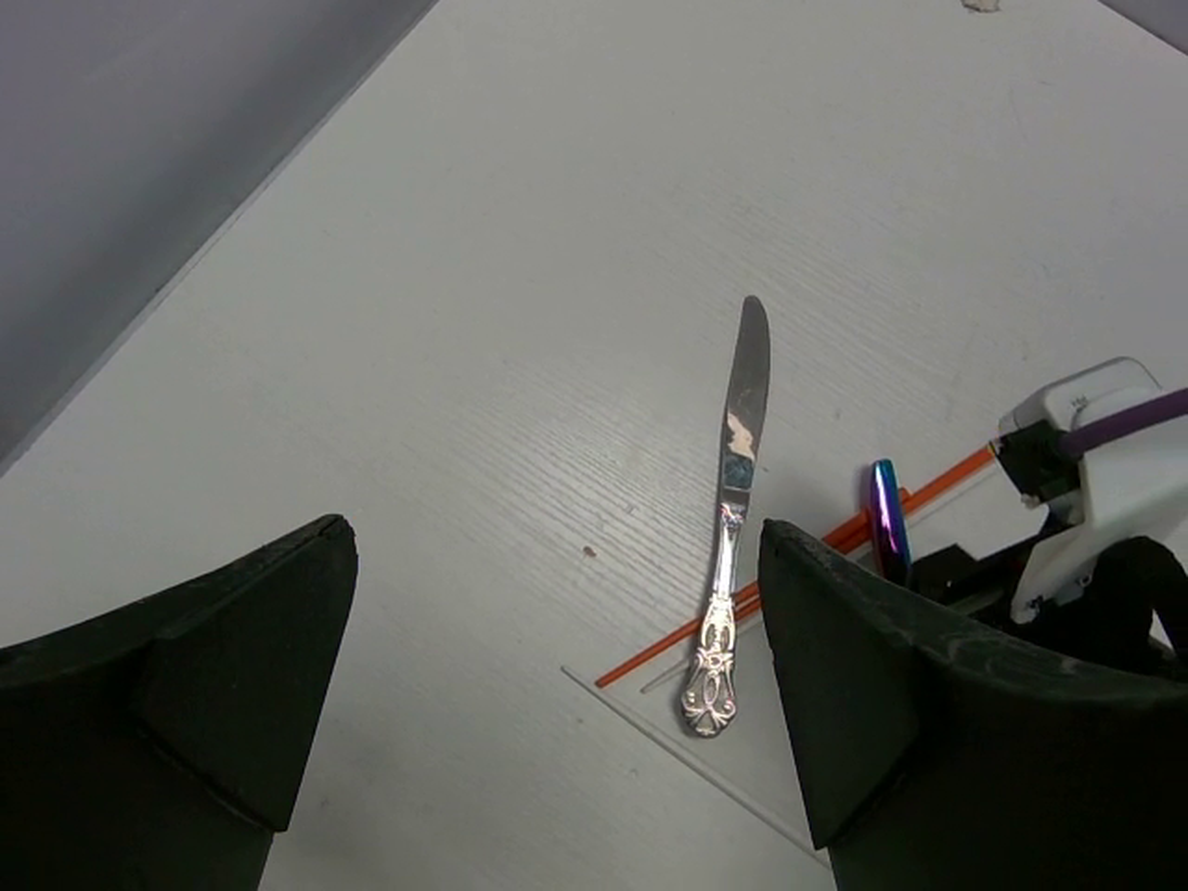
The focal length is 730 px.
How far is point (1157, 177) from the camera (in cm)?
44.6
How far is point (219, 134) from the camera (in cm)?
38.2
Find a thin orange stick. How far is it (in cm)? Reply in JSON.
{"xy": [851, 533], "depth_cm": 37.5}
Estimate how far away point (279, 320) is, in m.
0.374
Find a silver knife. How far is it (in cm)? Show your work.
Position in the image: (708, 700)
Opposite edges: (705, 736), (748, 298)
Size in the image = √((748 - 705)² + (736 - 298)²) = 440 px
True size ≈ 22.8 cm
Distance = focal length · true size / size in the image = 730 · 22.8 / 440 = 37.8 cm
